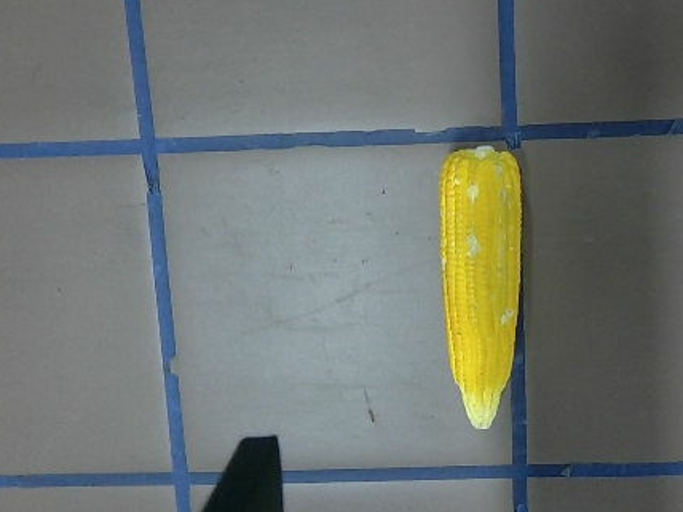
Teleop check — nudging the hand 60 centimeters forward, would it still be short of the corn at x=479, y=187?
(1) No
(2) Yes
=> (1)
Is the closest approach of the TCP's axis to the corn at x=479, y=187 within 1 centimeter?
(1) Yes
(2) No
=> (2)
